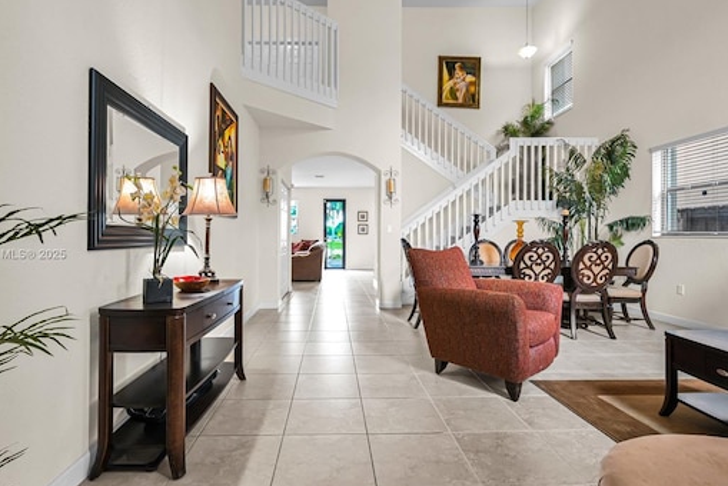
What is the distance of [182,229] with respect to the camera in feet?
9.01

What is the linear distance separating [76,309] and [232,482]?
3.25ft

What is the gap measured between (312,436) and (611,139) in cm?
609

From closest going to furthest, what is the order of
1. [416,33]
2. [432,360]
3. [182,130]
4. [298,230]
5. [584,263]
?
[182,130]
[432,360]
[584,263]
[416,33]
[298,230]

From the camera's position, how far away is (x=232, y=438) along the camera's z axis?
2039mm

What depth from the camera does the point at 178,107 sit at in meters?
2.80

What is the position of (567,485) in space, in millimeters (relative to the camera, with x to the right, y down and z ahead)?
(854, 1029, 1726)

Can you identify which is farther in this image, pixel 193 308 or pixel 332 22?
pixel 332 22

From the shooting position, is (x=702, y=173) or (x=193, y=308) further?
(x=702, y=173)

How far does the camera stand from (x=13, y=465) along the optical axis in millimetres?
1262

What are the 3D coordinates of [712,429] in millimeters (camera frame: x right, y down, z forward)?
(1879, 1014, 2263)

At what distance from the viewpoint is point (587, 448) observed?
2048 mm

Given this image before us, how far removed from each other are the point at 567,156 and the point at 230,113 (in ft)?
17.0

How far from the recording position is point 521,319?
258cm

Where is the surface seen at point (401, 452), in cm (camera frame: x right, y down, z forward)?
(18, 103, 195)

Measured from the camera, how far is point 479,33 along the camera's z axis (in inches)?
342

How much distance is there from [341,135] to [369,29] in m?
1.61

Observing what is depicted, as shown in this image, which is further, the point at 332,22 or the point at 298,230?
the point at 298,230

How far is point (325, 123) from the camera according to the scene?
565cm

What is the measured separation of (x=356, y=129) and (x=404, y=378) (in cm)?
397

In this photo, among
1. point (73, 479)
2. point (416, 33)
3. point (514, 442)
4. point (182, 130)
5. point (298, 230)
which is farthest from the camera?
point (298, 230)

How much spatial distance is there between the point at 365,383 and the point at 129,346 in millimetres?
1660

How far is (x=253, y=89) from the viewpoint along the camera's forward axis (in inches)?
185
